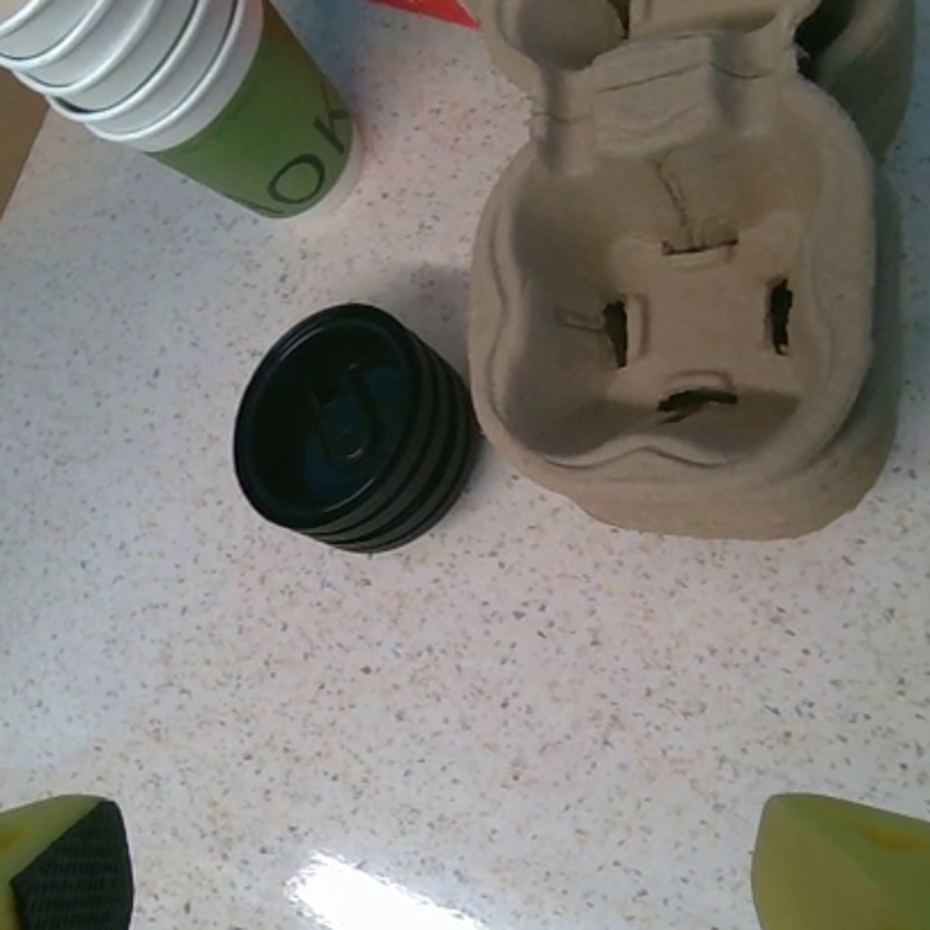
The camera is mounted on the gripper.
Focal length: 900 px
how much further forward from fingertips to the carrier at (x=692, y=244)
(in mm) About 204 millimeters.
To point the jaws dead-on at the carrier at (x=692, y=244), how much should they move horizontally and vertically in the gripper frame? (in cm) Right by 7.8 centimeters; up by 2.4 centimeters.
